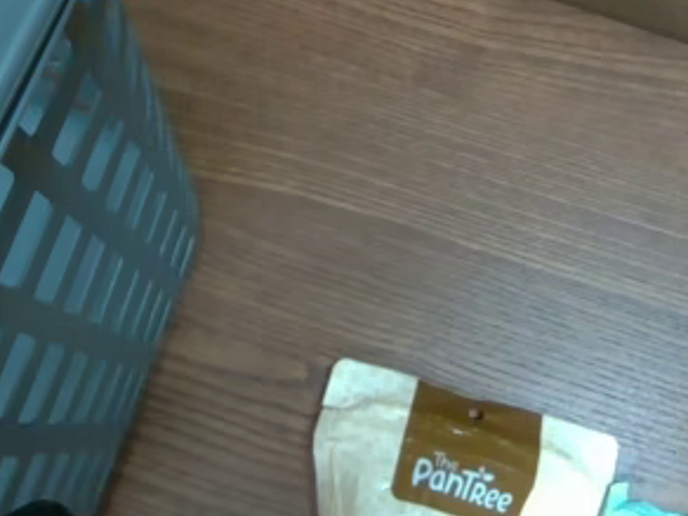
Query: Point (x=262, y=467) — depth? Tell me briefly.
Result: 15.8 in, roughly.
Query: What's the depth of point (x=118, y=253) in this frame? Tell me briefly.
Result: Close to 11.9 in.
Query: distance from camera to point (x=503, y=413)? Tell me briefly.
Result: Roughly 15.3 in.
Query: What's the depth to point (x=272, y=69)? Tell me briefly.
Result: Looks like 18.0 in.
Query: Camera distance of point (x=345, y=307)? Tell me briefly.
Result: The camera is 16.5 in from point (x=345, y=307).
